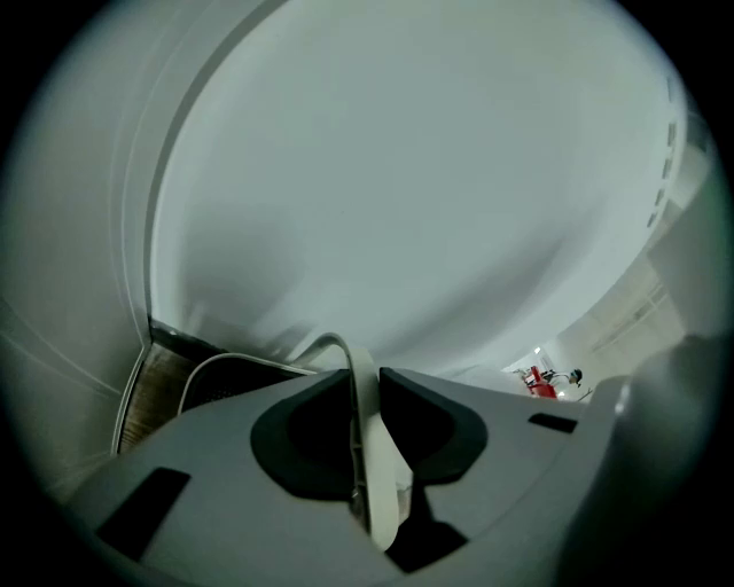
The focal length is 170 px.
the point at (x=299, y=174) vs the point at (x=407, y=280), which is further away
the point at (x=407, y=280)
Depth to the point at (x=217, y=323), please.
163 mm
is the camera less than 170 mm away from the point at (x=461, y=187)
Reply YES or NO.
YES
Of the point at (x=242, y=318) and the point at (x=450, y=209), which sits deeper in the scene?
the point at (x=242, y=318)
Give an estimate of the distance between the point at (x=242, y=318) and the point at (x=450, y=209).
217 mm
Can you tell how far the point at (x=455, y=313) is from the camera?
212 mm
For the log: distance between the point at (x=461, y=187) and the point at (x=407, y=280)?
87 mm
